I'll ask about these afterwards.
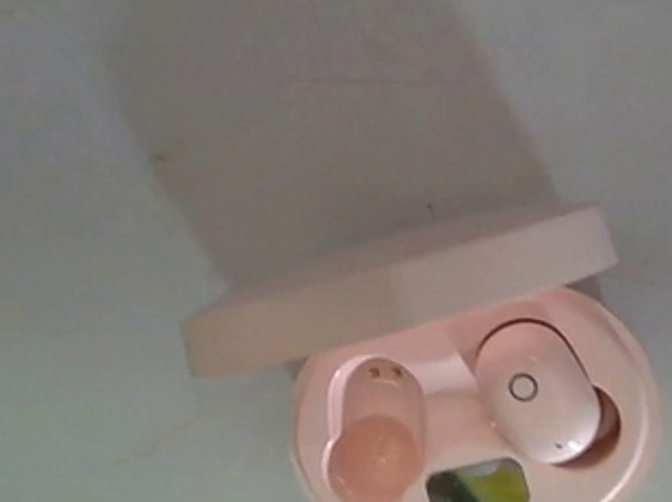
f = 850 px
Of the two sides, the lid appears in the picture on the right.
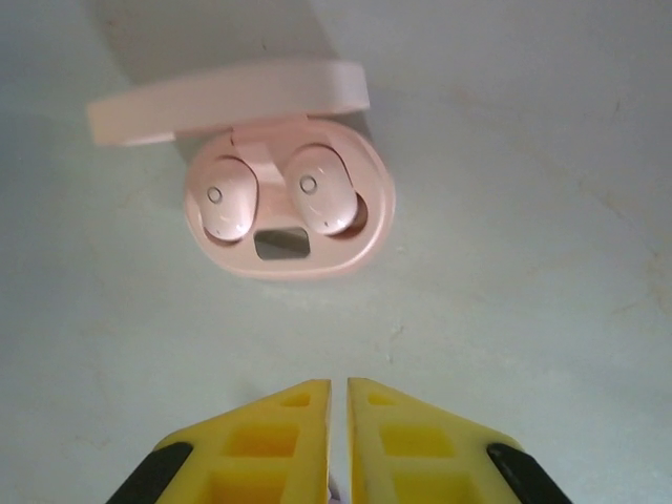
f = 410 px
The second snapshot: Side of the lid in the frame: left.
